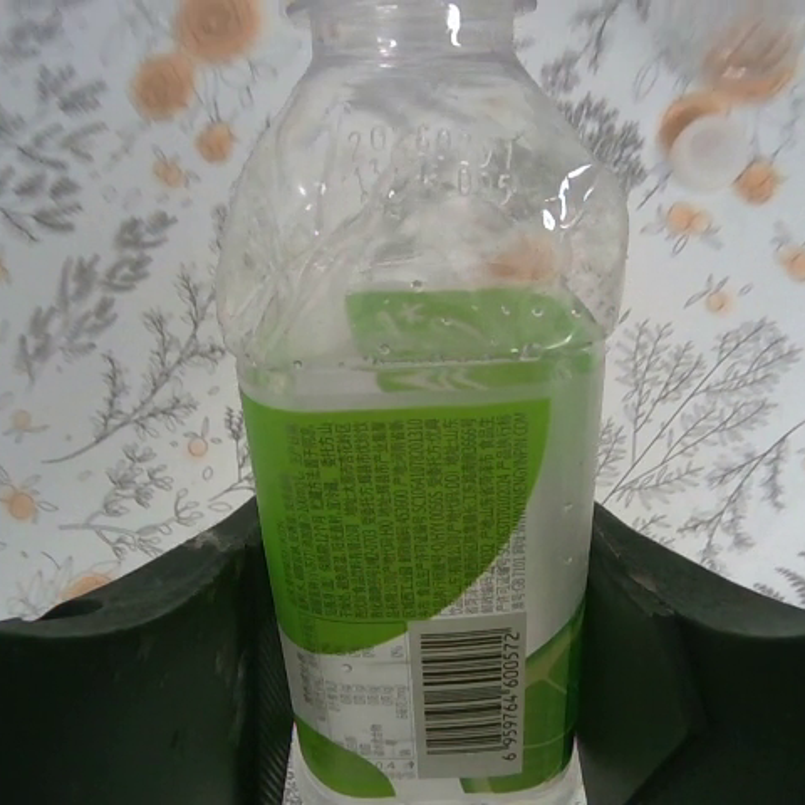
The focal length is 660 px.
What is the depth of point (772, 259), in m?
0.303
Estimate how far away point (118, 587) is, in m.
0.081
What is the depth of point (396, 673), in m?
0.095
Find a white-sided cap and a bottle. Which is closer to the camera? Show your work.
White-sided cap: pixel (711, 150), depth ≈ 30.3 cm
Bottle: pixel (421, 267), depth ≈ 8.0 cm
Compare the depths: 8.0 < 30.3
Closer to the camera: bottle
